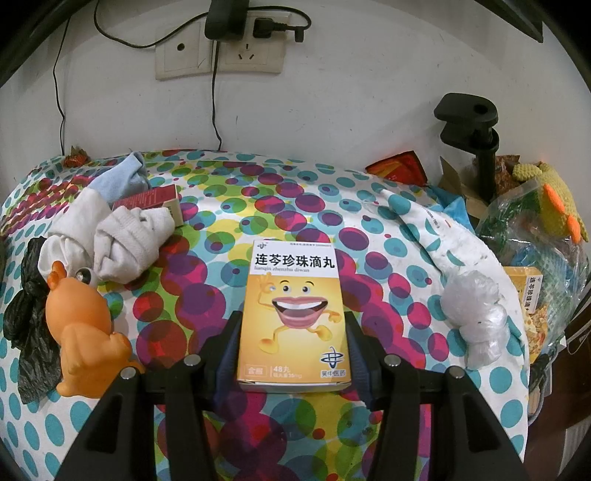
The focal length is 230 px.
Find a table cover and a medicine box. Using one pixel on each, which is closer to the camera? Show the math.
Table cover: at (295, 207), depth ~ 21.6 cm
Medicine box: at (294, 314), depth ~ 11.1 cm
Compare the depths: 11.1 < 21.6
Closer to the camera: medicine box
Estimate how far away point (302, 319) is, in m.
0.109
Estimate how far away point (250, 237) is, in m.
0.182
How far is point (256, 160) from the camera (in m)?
0.273
